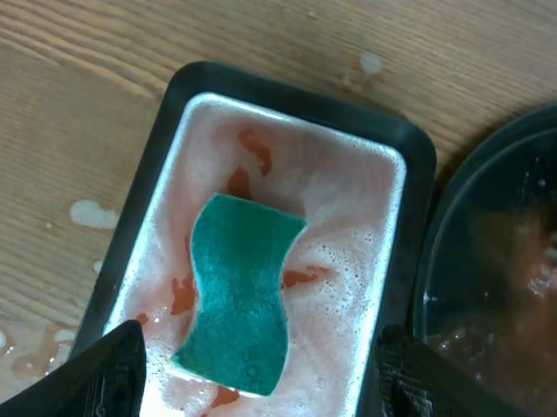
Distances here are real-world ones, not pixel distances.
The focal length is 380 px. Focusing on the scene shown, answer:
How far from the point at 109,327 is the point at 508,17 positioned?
408 mm

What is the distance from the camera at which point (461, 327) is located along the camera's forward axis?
27.2 centimetres

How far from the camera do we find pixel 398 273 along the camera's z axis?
26.0cm

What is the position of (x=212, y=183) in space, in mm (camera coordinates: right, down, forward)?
(-47, -18, 269)

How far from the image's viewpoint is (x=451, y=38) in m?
0.326

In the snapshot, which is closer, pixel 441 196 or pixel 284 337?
pixel 284 337

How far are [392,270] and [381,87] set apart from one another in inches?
5.82

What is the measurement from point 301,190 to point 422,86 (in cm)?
14.0

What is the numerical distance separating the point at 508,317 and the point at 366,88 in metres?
0.203

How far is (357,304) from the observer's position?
263 millimetres

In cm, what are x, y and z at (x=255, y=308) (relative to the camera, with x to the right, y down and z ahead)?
(-1.4, 6.3, 23.5)

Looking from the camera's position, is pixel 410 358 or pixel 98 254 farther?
pixel 98 254

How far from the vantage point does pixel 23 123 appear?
269 mm

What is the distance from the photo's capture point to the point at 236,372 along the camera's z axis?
22.3cm

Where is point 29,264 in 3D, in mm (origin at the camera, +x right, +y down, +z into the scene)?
(-172, 39, 250)

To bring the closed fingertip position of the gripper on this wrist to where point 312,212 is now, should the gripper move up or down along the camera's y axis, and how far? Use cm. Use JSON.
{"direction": "up", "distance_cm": 3.1}

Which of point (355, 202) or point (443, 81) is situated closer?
point (355, 202)

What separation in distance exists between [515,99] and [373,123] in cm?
14.4

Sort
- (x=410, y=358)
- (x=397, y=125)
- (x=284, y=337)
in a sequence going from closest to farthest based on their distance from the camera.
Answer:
1. (x=410, y=358)
2. (x=284, y=337)
3. (x=397, y=125)

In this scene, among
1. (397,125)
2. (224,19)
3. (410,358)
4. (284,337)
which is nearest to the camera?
(410,358)

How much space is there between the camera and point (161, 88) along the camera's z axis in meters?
0.287

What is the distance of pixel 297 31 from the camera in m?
0.310

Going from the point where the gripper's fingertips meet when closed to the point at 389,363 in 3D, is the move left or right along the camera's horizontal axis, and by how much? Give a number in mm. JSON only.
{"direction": "right", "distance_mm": 31}

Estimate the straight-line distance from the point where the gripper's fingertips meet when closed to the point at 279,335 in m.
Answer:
0.146

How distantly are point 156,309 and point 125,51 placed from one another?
199 mm

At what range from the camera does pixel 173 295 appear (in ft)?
0.822

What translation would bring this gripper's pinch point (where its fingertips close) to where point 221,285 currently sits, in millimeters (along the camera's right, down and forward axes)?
(-31, 15, 140)
